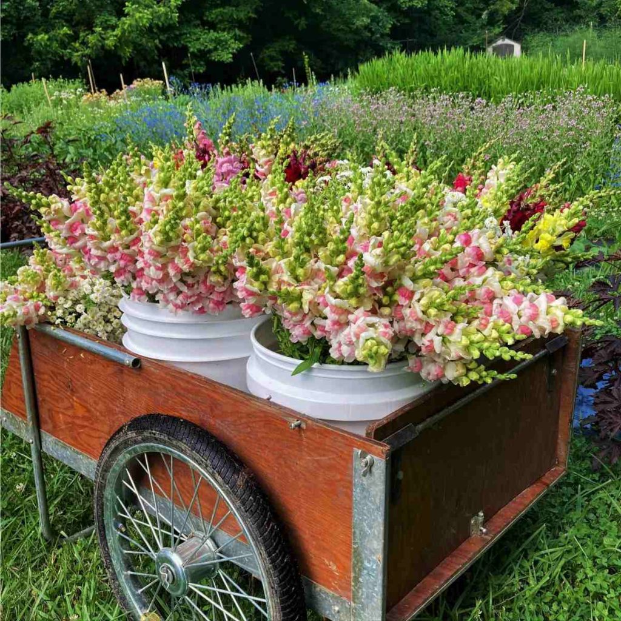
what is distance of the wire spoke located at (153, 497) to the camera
Roughly 190.2 cm.
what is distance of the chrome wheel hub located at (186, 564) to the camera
Roughly 178.0 cm.
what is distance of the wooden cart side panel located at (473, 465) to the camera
Roughly 174.7 cm.
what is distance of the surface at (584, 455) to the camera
Roughly 240.8 cm.
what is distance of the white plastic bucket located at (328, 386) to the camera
Roughly 164.4 cm.
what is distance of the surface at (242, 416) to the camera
Roughly 165.8 cm.
